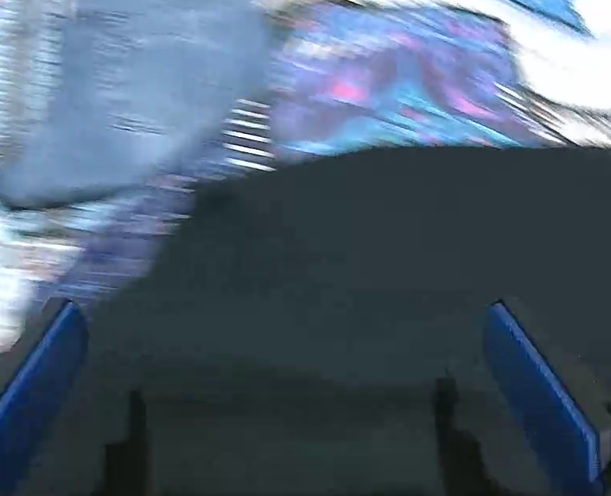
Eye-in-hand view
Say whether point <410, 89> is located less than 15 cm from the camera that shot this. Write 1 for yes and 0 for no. 0
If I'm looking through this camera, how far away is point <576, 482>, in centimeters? 6.6 cm.
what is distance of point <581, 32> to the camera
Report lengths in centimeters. 40.7 cm.
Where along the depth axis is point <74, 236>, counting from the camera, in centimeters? 32.6 cm.
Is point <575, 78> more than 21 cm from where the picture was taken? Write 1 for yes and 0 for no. 1
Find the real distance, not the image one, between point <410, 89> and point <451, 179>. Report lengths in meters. 0.102 m.
